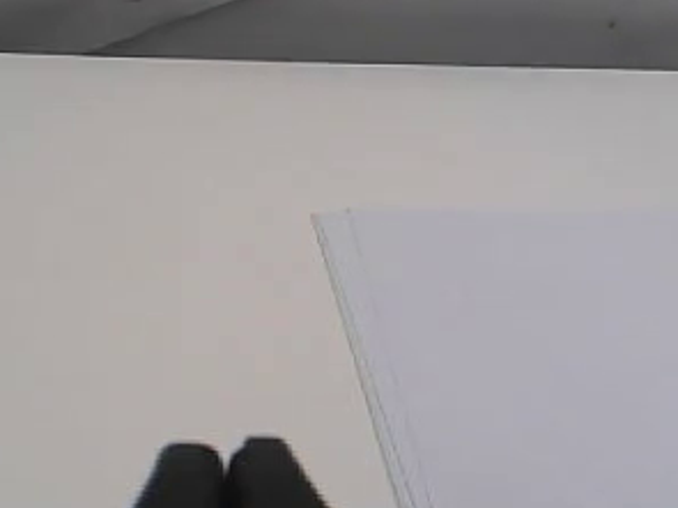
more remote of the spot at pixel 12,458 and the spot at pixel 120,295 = the spot at pixel 120,295
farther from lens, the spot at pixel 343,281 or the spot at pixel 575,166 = the spot at pixel 575,166
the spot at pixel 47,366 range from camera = 43 centimetres
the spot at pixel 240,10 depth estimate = 77 centimetres
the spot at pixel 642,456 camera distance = 43 centimetres
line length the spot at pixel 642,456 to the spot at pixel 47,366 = 22 centimetres
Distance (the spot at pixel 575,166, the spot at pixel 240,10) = 27 centimetres
